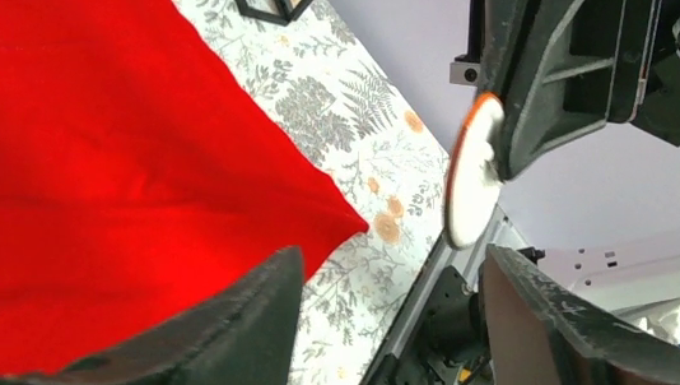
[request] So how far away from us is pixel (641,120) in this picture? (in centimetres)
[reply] 28.3
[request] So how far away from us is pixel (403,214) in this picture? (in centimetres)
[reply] 66.9
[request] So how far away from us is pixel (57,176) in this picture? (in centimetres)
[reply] 40.8
